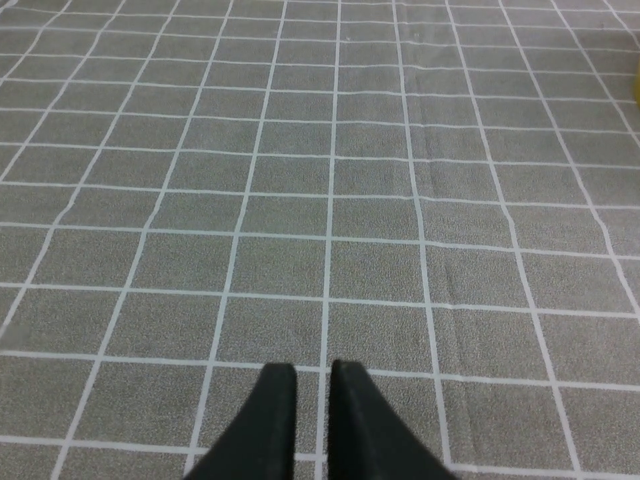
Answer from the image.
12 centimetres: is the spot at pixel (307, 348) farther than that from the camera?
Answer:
Yes.
